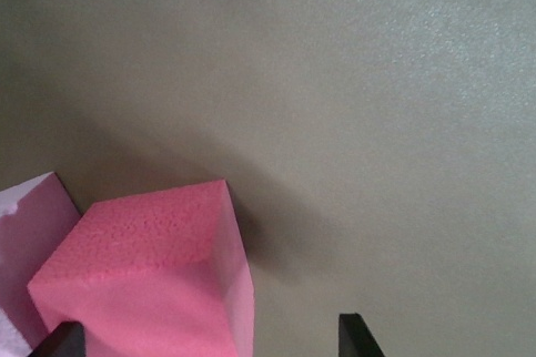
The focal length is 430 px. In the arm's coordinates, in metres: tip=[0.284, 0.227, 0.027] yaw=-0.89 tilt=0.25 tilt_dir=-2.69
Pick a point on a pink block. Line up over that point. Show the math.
Pink block: pixel (151, 268)
Spot straight below the gripper: (212, 320)
Offset right in the picture ≈ -0.015 m
Offset up in the picture ≈ 0.037 m
Picture right, in the arm's axes = (cos(yaw), sin(yaw)) = (cos(-0.89), sin(-0.89)) = (0.629, -0.777)
Picture up, in the arm's axes = (-sin(yaw), cos(yaw)) = (0.777, 0.629)
Move = offset right * picture right + offset up * picture up = -0.015 * (0.629, -0.777) + 0.037 * (0.777, 0.629) = (0.019, 0.035) m
Target = tip + move = (0.284, 0.227) + (0.019, 0.035) = (0.303, 0.262) m
Distance to move = sqrt(0.019^2 + 0.035^2) = 0.040 m
Lined up already (within 0.02 m)? 0.040 >= 0.02, so no
